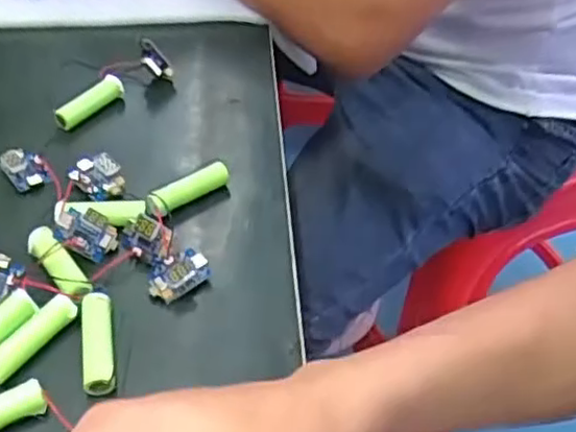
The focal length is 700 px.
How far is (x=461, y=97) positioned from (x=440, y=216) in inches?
5.03

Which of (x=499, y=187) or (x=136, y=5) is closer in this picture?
(x=136, y=5)

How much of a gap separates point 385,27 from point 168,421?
0.36m

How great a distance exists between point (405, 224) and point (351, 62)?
20.2 cm

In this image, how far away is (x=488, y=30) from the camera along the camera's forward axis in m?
0.69

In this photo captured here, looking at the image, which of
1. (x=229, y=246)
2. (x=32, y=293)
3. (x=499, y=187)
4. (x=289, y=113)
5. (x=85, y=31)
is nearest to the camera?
(x=32, y=293)

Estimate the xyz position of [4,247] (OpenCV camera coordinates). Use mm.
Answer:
(-157, 18, 381)

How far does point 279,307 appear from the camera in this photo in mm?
364

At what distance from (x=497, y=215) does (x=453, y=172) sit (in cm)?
10.3

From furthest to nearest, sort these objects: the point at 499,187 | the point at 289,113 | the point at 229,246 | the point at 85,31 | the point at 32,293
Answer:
the point at 289,113 > the point at 499,187 > the point at 85,31 > the point at 229,246 > the point at 32,293

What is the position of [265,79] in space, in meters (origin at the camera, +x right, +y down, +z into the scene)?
(-0.016, -0.096, 0.493)

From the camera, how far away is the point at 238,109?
47.2 cm

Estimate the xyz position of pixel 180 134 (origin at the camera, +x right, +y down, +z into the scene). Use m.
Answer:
(-0.070, -0.053, 0.449)

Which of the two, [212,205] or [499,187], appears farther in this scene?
[499,187]

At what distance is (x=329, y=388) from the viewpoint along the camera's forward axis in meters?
0.26

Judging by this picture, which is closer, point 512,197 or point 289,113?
point 512,197

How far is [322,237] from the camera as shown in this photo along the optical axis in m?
0.69

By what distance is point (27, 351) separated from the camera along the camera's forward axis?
12.83 inches

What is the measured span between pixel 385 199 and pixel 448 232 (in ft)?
0.30

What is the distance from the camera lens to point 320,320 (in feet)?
2.26

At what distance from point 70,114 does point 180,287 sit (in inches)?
6.06

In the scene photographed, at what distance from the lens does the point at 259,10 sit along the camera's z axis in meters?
0.53

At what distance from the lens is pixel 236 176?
421mm
